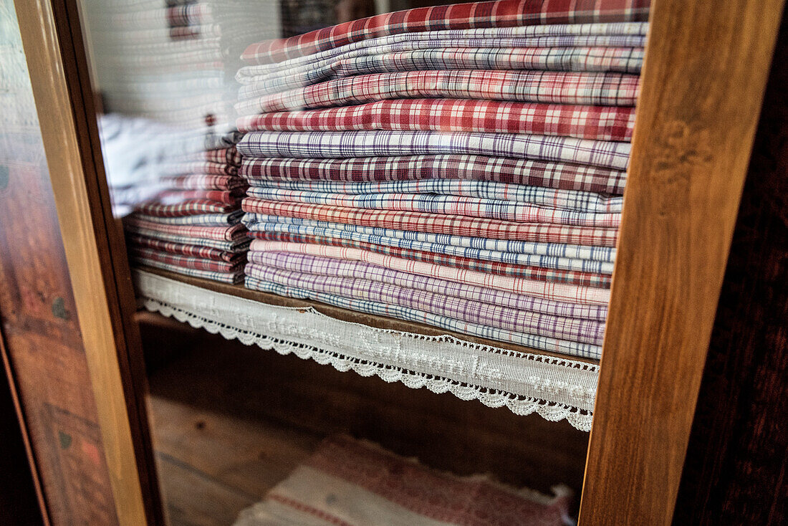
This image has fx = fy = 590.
What depth does the camera see the scalloped lace edging at? 61.3 centimetres
What's farther from the viewpoint: the red plaid fabric at <454, 88> or the wooden shelf board at <347, 313>? the wooden shelf board
